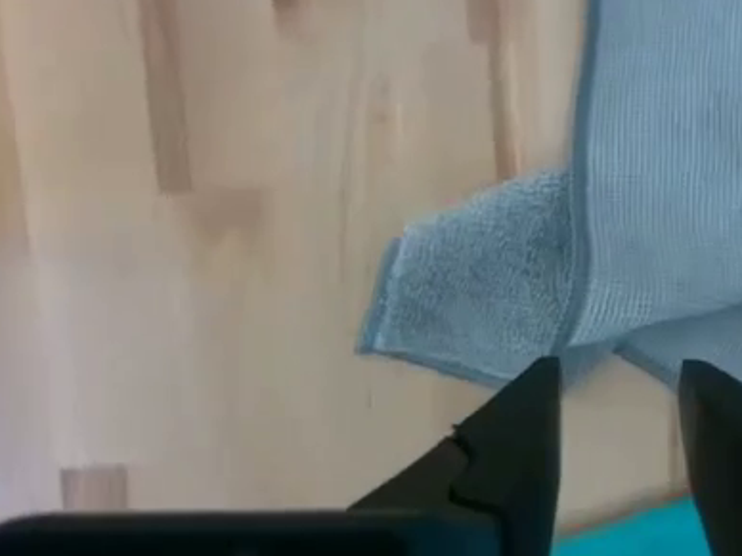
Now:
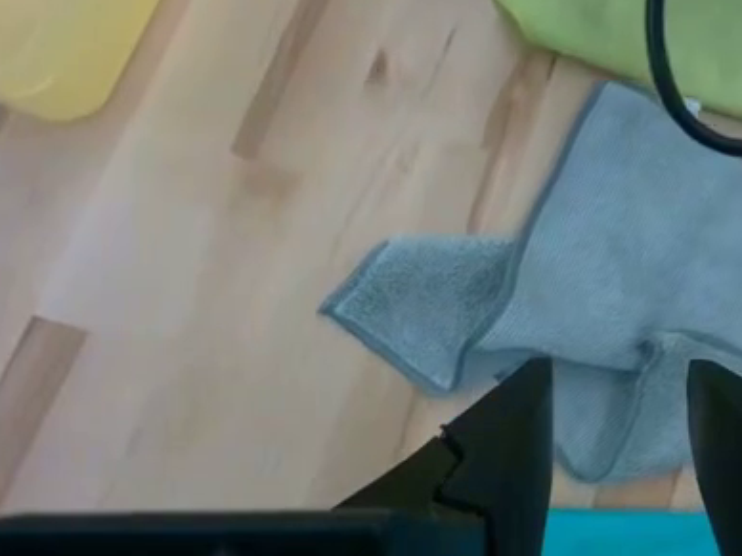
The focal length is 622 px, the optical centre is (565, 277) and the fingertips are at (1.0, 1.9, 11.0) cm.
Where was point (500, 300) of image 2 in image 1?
[579, 264]
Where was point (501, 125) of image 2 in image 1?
out of view
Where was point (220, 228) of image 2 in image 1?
[198, 291]
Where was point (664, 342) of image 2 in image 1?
out of view
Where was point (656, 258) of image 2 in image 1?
out of view
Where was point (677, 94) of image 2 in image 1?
out of view
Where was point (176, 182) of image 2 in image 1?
[121, 257]
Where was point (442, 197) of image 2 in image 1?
[450, 136]
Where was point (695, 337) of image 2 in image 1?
out of view
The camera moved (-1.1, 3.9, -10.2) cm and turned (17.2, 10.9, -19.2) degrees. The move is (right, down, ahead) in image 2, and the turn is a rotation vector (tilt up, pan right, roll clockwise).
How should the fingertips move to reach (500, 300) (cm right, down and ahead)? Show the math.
In image 1: (579, 264)
Lens distortion: small
Corrected for the turn = (579, 264) rotated by (-17.2, -10.9, 19.2) degrees = (430, 439)
Shift in y = 439 − 300 = 139 px
Pixels from centre = 439 − 277 = 162 px
Depth = (focal length × move down − pixels from centre × move ahead) ÷ shift = (622 × 3.9 − 162 × (-10.2)) ÷ 139 = (2425.8 − (-1652.4)) ÷ 139 = 4078.2 ÷ 139 = 29.3 cm
Right of the camera = (x − centre x) × depth ÷ focal length = (500 − 565) × 29.3 ÷ 622 = -3.1 cm
Down from the camera = (y − centre y) × depth ÷ focal length = (300 − 277) × 29.3 ÷ 622 = 1.1 cm
Offset = (right, down, depth) − fingertips = (-3.1, 1.1, 29.3) − (1.0, 1.9, 11.0) = (-4.1, -0.8, 18.3) cm
Between the fingers? no
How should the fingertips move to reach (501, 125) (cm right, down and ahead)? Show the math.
In image 1: out of view, so can't triangulate
Estimated depth ≈ 32.5 cm
Right of the camera = (x − centre x) × depth ÷ focal length = (501 − 565) × 32.5 ÷ 622 = -3.3 cm
Down from the camera = (y − centre y) × depth ÷ focal length = (125 − 277) × 32.5 ÷ 622 = -7.9 cm
Offset = (right, down, depth) − fingertips = (-3.3, -7.9, 32.5) − (1.0, 1.9, 11.0) = (-4.3, -9.8, 21.5) cm
Between the fingers? no
